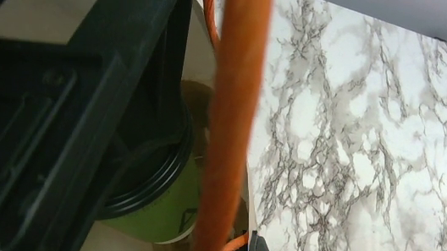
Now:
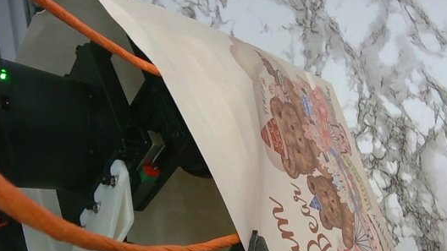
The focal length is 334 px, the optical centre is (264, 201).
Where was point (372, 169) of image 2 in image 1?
[307, 204]
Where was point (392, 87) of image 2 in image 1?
[350, 137]
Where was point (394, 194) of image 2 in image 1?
[316, 233]
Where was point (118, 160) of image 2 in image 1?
moved
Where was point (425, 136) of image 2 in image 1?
[360, 190]
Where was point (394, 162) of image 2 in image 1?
[327, 204]
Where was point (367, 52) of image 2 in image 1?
[341, 96]
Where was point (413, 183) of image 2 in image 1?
[336, 228]
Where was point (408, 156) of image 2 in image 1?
[340, 203]
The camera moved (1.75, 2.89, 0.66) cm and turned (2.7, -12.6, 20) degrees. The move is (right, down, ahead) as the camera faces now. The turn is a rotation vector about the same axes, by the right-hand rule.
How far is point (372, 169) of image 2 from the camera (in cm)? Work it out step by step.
In image 1: (307, 204)
Lens distortion: small
With the camera's turn undone = (307, 204) rotated by (-2.7, 12.6, -20) degrees = (385, 191)
Shift in y = 191 - 169 = 22 px
Pixels from centre = 191 - 201 = -10 px
Depth = (focal length * move down - pixels from centre * move ahead) / shift = (334 * 2.89 - (-10) * 0.66) / 22 = (965.26 - (-6.6)) / 22 = 971.86 / 22 = 44.2 cm
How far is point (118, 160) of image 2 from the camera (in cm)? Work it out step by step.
In image 1: it moved, so can't triangulate
Depth by eye: about 15.4 cm
